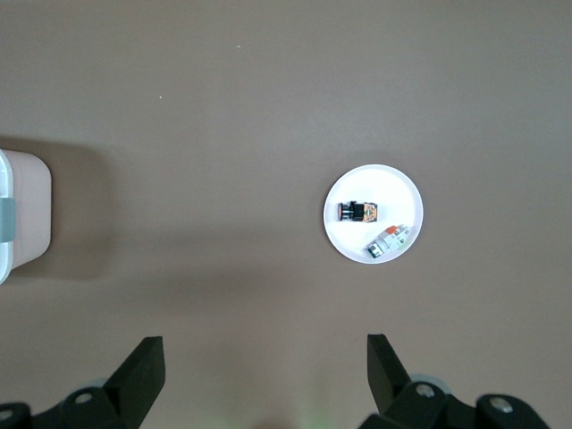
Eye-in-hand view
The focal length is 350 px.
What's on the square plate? The plate is round; it holds two small objects.
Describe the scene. A round white plate holding two small objects sits on a plain grey-brown surface, one of them dark and the other mostly pale with an orange-red patch. Part of a white container with a blue-grey clip shows at the left edge. Two black gripper fingers reach in from the bottom.
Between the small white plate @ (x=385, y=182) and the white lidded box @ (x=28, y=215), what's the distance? 61.4 centimeters
